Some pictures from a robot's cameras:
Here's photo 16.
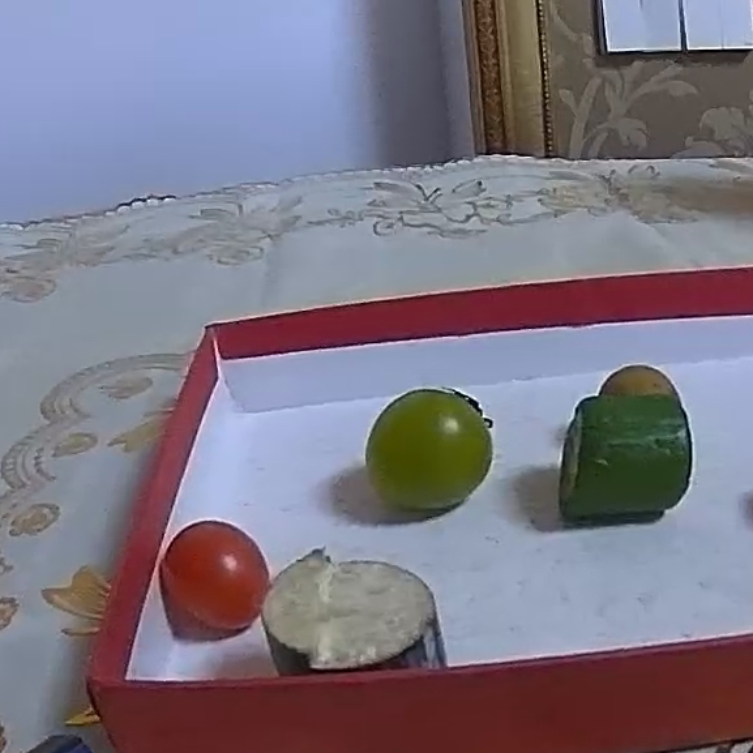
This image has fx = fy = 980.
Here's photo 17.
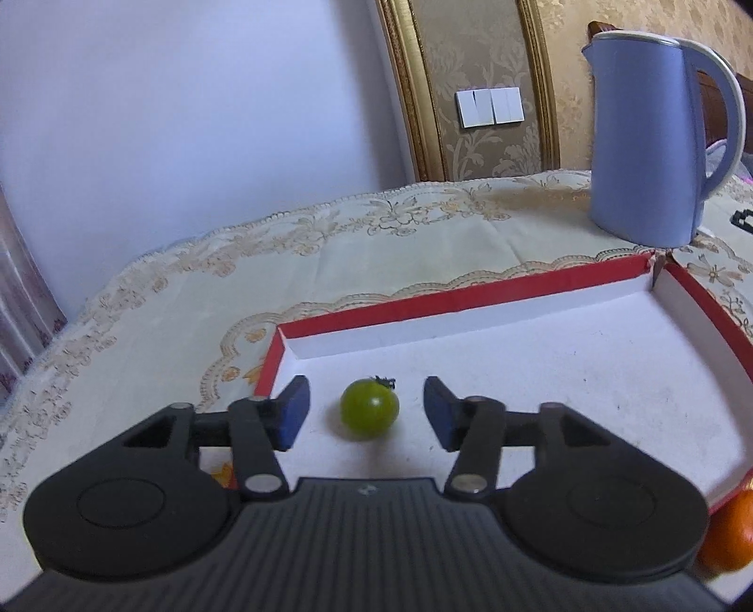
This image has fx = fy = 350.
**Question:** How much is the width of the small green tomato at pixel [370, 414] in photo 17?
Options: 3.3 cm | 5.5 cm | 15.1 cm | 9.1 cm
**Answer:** 3.3 cm

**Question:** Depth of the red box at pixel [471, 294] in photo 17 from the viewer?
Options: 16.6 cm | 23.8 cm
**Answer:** 23.8 cm

